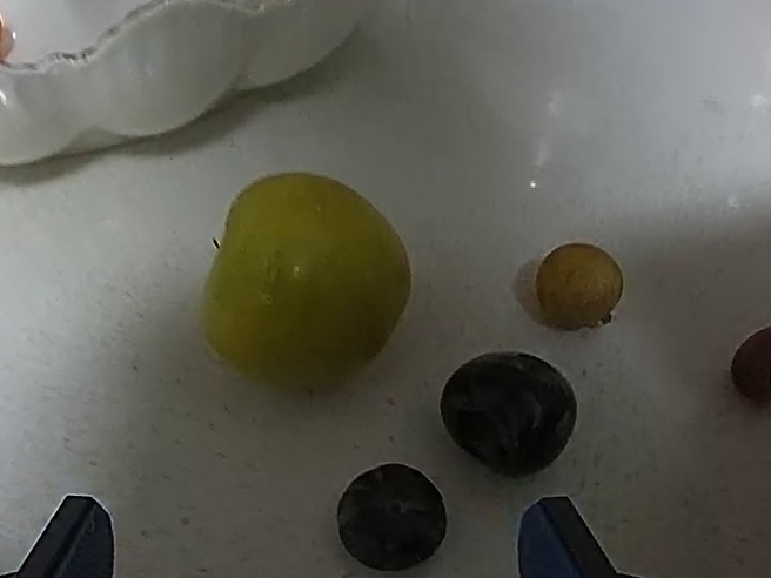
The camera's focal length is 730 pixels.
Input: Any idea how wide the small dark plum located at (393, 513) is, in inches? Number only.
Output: 0.9
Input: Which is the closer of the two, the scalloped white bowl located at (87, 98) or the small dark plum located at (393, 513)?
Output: small dark plum
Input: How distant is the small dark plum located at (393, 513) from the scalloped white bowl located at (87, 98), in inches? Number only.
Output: 5.1
